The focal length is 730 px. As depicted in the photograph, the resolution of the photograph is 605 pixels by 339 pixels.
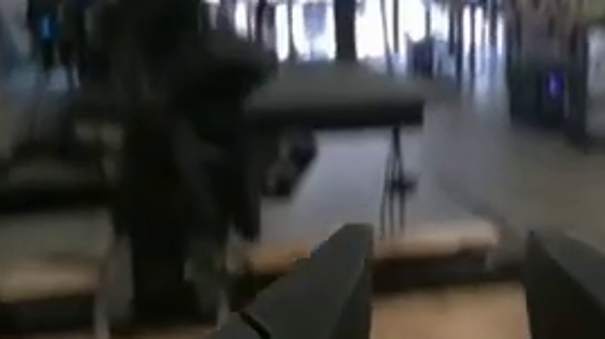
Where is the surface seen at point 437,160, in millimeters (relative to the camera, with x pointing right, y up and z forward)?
(830, 57, 4398)

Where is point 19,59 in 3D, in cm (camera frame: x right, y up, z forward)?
(-151.9, 60.6, 414.4)

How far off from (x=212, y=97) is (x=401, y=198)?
36.01 inches

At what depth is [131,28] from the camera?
516mm

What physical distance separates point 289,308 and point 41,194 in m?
0.986

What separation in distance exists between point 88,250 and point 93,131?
45.7cm

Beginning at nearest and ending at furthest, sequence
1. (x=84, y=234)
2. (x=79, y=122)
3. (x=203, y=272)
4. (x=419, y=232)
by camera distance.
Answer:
(x=79, y=122) < (x=203, y=272) < (x=419, y=232) < (x=84, y=234)

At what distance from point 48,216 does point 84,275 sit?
0.232m

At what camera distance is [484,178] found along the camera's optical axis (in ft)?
13.212

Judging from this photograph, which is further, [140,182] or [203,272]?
[203,272]

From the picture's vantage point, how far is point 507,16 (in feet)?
14.264

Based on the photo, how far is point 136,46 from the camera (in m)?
0.520

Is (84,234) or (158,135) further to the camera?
(84,234)

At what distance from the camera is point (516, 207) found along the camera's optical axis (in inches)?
139.38

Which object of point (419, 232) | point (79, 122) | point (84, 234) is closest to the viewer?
point (79, 122)

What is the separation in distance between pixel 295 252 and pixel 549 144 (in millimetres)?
4042

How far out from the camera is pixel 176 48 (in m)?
0.518

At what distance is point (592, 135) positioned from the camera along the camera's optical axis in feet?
14.221

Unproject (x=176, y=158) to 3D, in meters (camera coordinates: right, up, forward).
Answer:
(-0.079, 0.008, 0.484)

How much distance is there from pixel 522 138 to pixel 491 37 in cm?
72.0

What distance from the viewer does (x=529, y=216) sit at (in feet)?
11.254

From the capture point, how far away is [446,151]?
4.530 m
